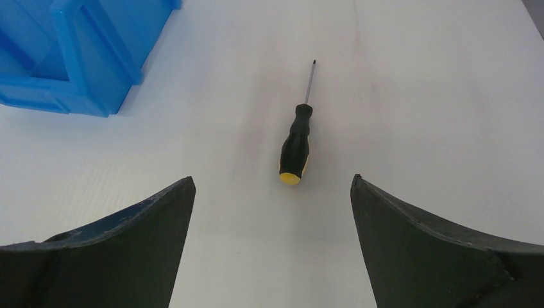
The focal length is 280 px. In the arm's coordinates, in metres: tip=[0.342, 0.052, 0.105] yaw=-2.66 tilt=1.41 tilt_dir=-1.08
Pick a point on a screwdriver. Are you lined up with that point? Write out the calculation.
Screwdriver: pixel (295, 144)
Spot straight below the gripper: (277, 230)
Error right in the image: about 0.018 m
Error up in the image: about 0.071 m
Image right, in the arm's axes = (cos(yaw), sin(yaw)) = (cos(-2.66), sin(-2.66)) = (-0.886, -0.463)
Image up, in the arm's axes = (-sin(yaw), cos(yaw)) = (0.463, -0.886)
Move = error right * image right + error up * image up = 0.018 * (-0.886, -0.463) + 0.071 * (0.463, -0.886) = (0.017, -0.071) m
Target = tip + move = (0.342, 0.052) + (0.017, -0.071) = (0.359, -0.019) m
Distance to move = sqrt(0.017^2 + (-0.071)^2) = 0.073 m
Lined up (within 0.02 m)? 0.073 >= 0.02, so no
